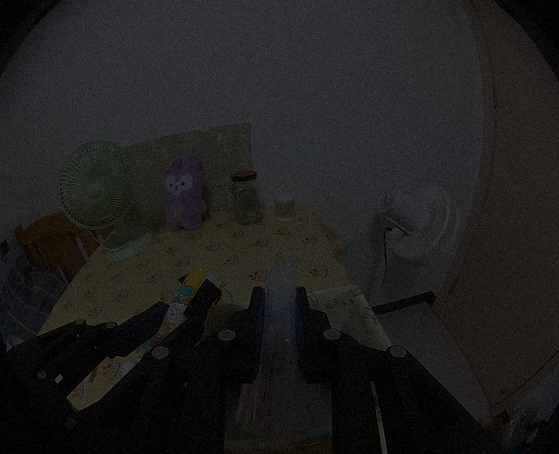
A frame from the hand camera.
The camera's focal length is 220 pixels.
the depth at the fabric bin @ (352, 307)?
23.4 cm
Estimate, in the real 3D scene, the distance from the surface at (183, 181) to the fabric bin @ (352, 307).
54.1 cm
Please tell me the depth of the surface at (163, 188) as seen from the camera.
57.9 cm
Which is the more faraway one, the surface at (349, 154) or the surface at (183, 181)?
the surface at (349, 154)
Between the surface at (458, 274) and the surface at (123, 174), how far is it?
147.3 cm
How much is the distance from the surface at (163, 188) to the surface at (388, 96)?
79.7 cm
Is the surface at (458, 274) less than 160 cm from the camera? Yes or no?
yes
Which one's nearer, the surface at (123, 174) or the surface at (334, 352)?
the surface at (334, 352)
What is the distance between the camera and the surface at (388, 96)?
54.0 cm
